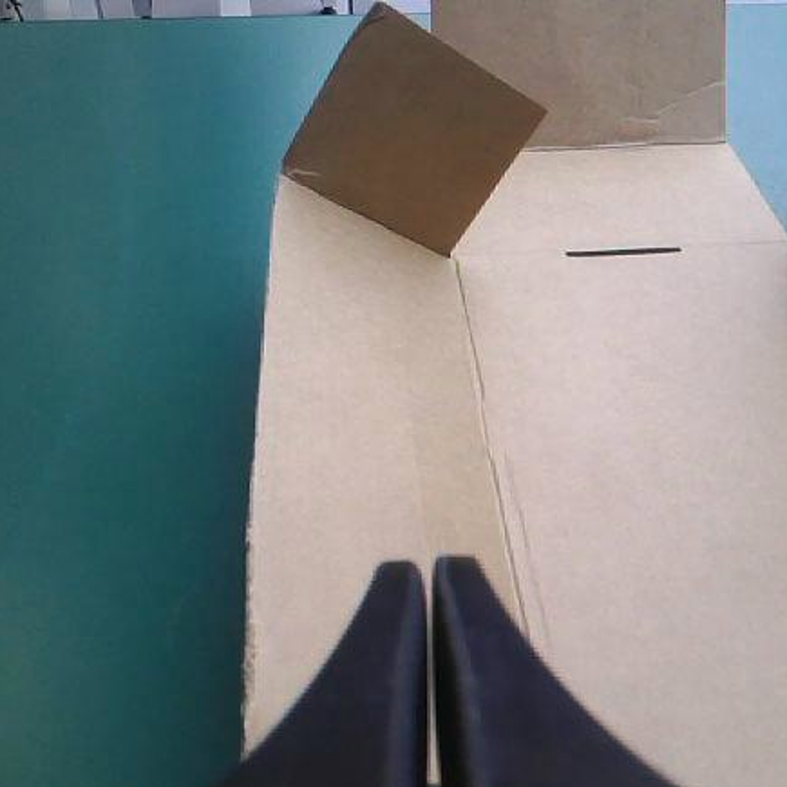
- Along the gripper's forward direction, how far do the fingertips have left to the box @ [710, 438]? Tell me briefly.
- To be level with the box @ [710, 438], the gripper must still advance 23.6 centimeters.
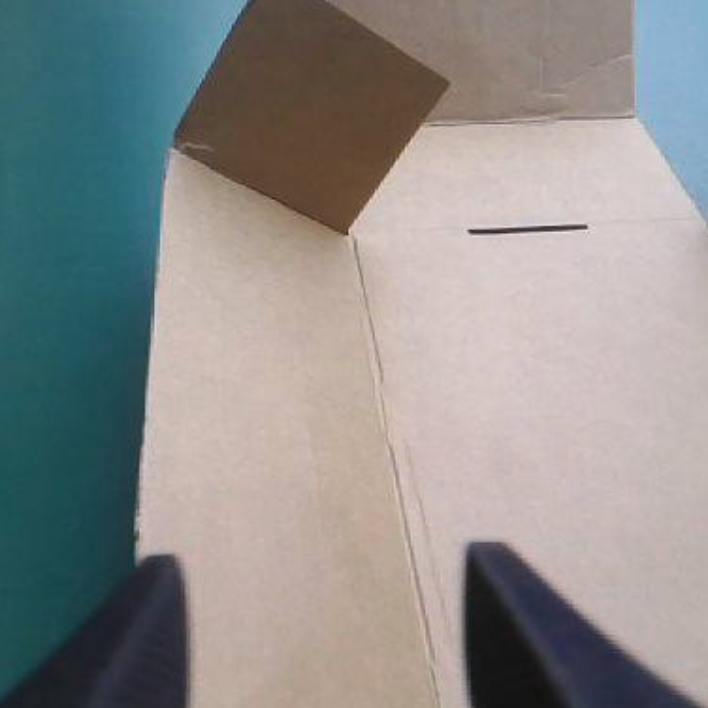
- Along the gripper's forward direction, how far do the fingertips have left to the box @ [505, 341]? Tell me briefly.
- To be level with the box @ [505, 341], the gripper must still advance 28.4 centimeters.
